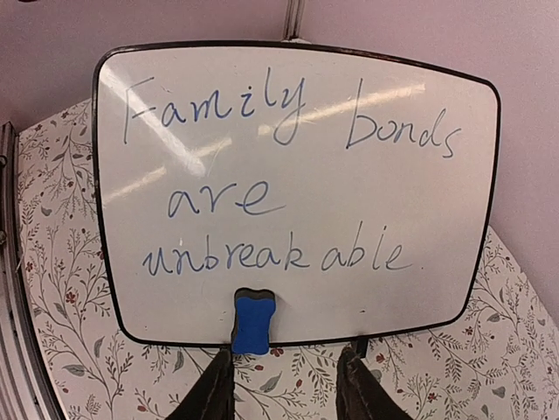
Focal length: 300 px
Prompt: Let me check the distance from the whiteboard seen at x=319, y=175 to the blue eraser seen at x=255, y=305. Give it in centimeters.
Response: Somewhere around 13.0 cm.

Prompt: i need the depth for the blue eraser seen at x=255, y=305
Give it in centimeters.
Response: The depth is 26.2 cm.

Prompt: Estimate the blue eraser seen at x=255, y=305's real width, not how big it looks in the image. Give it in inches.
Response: About 1.3 in, judging by the image.

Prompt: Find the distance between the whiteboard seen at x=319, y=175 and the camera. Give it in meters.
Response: Close to 0.258 m.

